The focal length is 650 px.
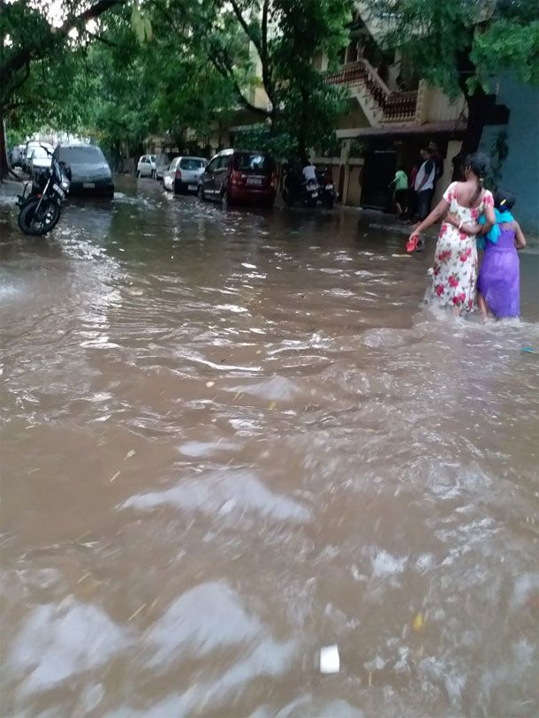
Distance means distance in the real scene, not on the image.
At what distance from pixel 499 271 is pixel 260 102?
97.7 ft

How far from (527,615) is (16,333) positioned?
437 cm

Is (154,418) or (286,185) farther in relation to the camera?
(286,185)

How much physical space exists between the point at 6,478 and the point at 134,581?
1037mm

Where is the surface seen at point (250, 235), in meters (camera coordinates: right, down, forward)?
(-0.37, -2.40, 12.68)

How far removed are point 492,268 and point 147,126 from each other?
34.3m

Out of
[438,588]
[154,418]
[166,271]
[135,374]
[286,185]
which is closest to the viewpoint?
[438,588]

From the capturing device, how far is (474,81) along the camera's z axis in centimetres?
1105

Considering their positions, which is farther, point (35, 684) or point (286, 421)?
point (286, 421)

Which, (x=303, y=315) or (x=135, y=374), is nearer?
(x=135, y=374)

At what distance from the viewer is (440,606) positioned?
7.64 ft

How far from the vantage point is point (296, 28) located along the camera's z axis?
18.7 m

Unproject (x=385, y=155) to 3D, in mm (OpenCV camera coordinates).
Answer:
(3783, -6617, 21250)

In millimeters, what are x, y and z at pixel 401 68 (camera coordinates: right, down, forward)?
(3681, -8100, 18188)

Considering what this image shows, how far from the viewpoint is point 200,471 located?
323cm

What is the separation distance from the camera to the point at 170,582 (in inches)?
95.0

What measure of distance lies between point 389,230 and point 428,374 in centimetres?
1055

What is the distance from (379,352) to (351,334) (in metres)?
0.60

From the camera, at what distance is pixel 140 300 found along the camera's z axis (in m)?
6.76

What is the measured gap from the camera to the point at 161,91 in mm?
23984

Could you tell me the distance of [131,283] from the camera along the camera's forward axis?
761 centimetres

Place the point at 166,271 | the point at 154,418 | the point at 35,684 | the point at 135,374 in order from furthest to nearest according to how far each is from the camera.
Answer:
1. the point at 166,271
2. the point at 135,374
3. the point at 154,418
4. the point at 35,684

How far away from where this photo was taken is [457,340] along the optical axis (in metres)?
5.64
